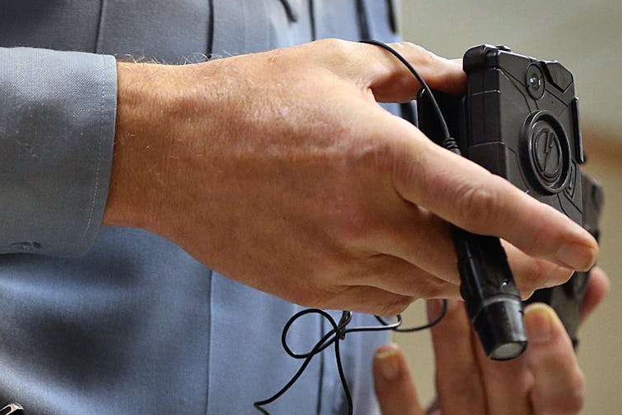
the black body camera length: 9.5 centimeters
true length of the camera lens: 2.6 centimeters
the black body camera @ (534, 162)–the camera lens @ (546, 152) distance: 1.1 centimeters
